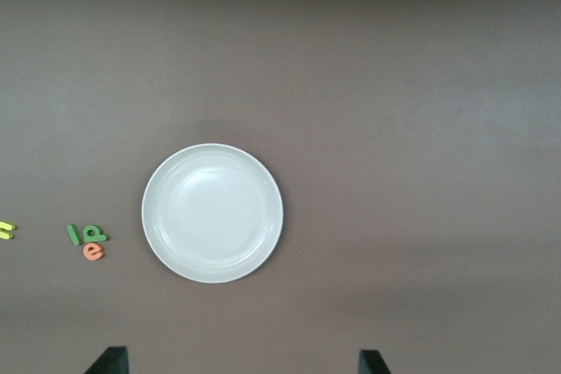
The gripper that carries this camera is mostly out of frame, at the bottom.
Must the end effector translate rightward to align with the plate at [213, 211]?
No.
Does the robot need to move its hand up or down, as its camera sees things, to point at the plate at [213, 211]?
Up.
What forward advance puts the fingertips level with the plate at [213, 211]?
41.6 cm.
